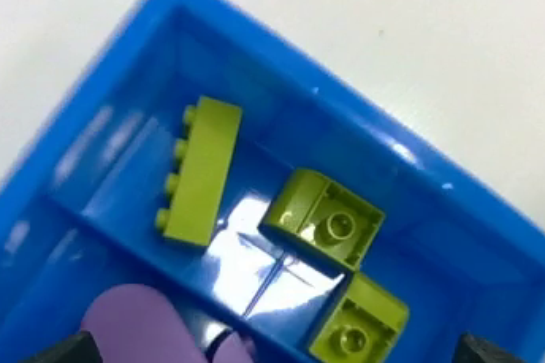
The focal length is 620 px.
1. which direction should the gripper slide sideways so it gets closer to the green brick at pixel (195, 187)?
left
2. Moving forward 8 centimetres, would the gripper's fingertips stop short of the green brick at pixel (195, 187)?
yes
